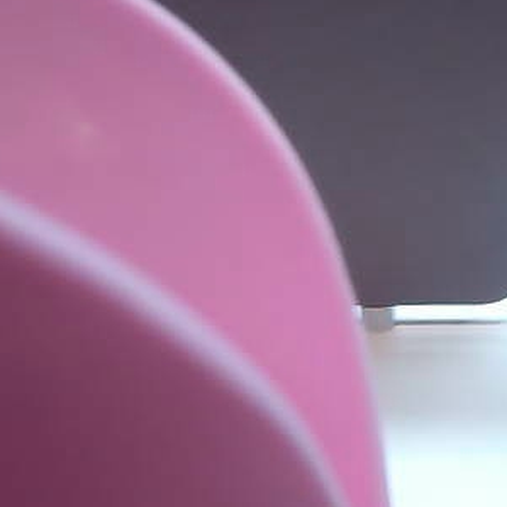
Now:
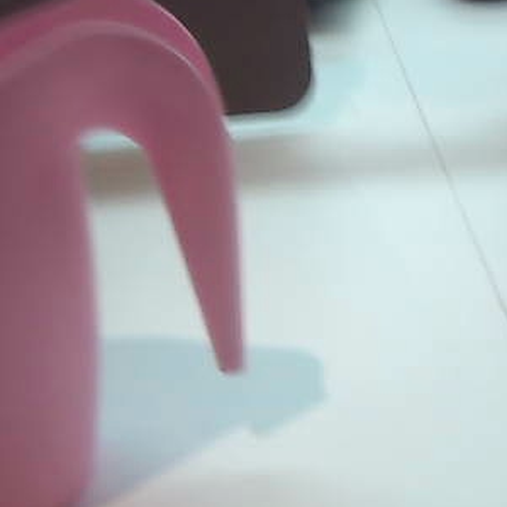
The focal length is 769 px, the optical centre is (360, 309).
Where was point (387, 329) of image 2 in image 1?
out of view
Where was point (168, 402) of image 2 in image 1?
out of view
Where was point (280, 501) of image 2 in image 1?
out of view
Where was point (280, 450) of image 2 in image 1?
out of view
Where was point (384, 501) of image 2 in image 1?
out of view
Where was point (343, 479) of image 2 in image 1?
out of view
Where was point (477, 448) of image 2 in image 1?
out of view
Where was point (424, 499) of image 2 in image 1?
out of view
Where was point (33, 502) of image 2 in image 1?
out of view
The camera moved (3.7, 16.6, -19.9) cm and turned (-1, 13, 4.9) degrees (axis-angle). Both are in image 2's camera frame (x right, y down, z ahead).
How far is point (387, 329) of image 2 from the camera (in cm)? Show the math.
Match in image 1: out of view, so can't triangulate
Estimated depth: about 46.9 cm
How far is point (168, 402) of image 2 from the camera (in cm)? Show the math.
Match in image 1: out of view, so can't triangulate
Estimated depth: about 42.6 cm
